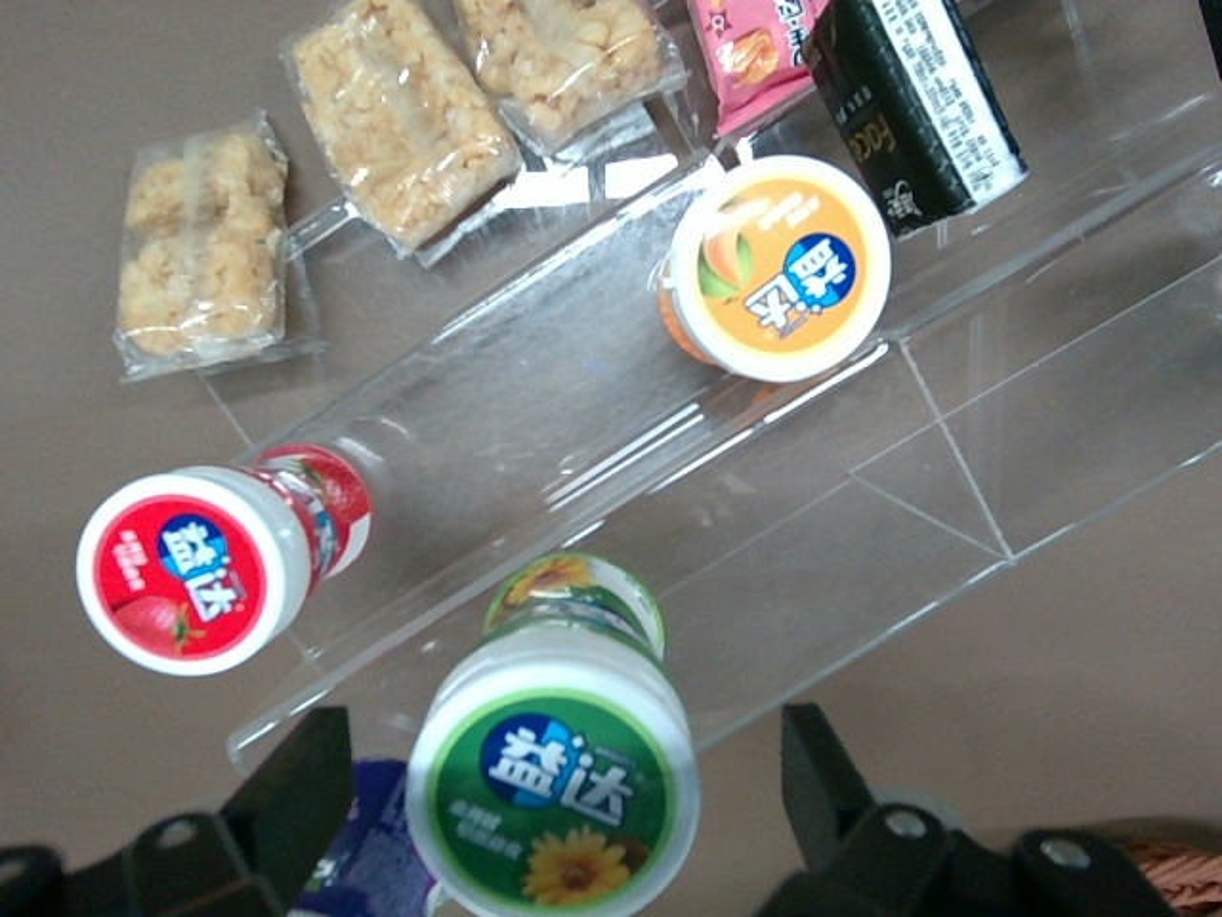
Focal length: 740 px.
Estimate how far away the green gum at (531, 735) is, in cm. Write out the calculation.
Actual size ≈ 4.9 cm
Edge pixels: (421, 735), (688, 735)
Size in pixels = 688 - 421 = 267 px
Depth = focal length × actual size / size in pixels = 740 × 4.9 / 267 = 13.6 cm
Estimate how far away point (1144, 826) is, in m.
0.385
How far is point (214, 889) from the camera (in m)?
0.083
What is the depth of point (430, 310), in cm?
34.8
